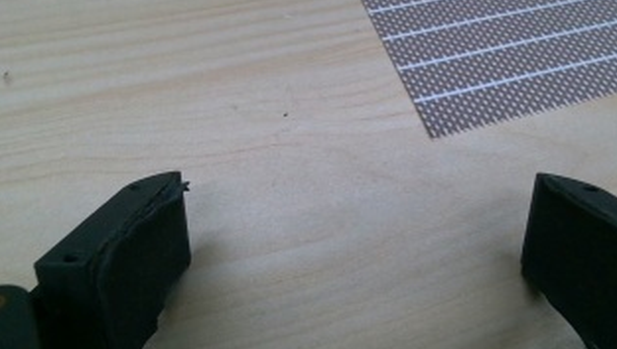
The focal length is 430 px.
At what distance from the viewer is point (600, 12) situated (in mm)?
138

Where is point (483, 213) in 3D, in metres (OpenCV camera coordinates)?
(0.044, 0.010, 0.105)

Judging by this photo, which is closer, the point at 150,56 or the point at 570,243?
the point at 570,243

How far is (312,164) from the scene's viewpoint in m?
0.11

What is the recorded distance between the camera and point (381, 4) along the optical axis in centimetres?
14.2

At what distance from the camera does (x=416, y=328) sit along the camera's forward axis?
0.304ft

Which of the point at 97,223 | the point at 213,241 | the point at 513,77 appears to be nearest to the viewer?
the point at 97,223

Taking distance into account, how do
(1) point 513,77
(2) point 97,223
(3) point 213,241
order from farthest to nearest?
(1) point 513,77 → (3) point 213,241 → (2) point 97,223

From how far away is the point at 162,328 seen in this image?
0.09 metres

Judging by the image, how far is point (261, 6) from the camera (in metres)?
0.14

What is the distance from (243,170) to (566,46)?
10.7cm

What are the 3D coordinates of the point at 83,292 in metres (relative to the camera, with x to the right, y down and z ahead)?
(-0.031, 0.017, 0.060)

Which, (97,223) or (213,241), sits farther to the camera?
(213,241)

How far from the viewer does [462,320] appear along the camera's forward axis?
9.3cm

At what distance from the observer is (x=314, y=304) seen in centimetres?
9.6

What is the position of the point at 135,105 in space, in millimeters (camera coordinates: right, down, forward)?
(-50, -20, 124)

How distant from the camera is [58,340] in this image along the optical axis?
6.3cm

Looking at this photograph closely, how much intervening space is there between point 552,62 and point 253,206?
0.328 ft

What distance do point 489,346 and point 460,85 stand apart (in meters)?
0.07

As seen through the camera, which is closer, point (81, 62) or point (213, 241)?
point (213, 241)

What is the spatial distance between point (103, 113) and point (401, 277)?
9.3 centimetres

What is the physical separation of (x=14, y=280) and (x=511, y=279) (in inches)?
4.53

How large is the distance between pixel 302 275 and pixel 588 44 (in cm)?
11.5
